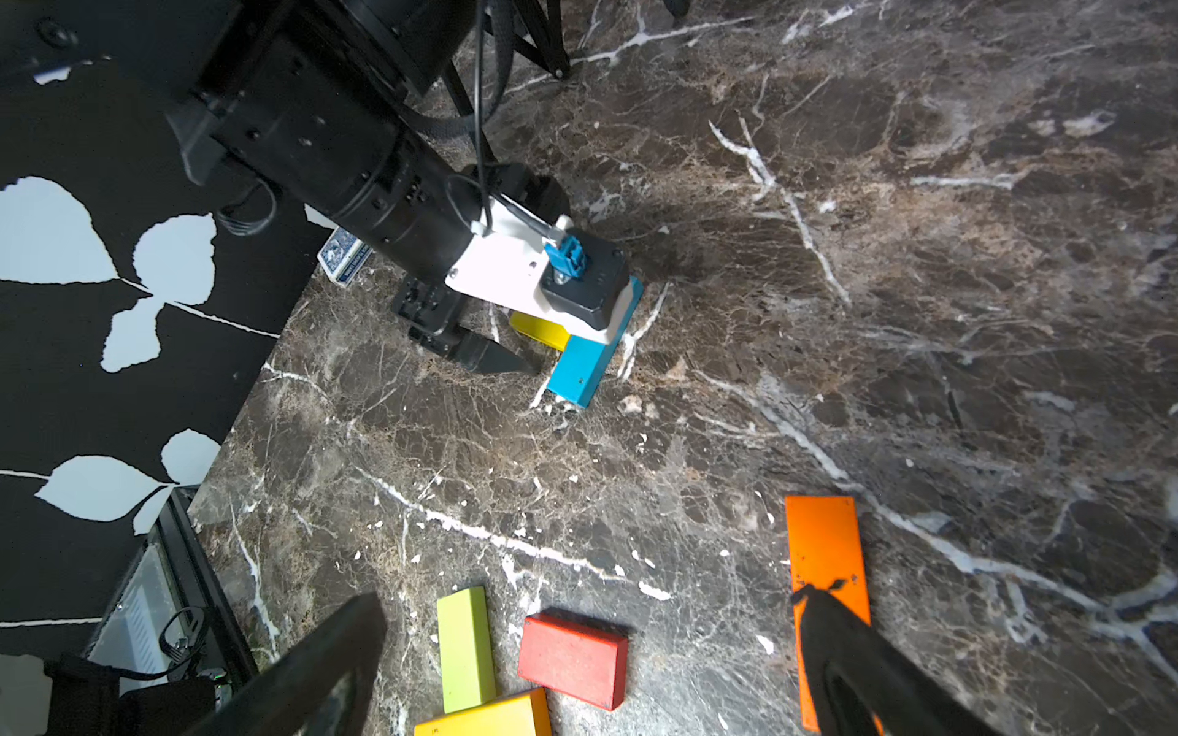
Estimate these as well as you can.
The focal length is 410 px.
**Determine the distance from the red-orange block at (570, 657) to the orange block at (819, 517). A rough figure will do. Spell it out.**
fifteen centimetres

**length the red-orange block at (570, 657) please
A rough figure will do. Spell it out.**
six centimetres

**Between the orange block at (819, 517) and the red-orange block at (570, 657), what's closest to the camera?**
the orange block

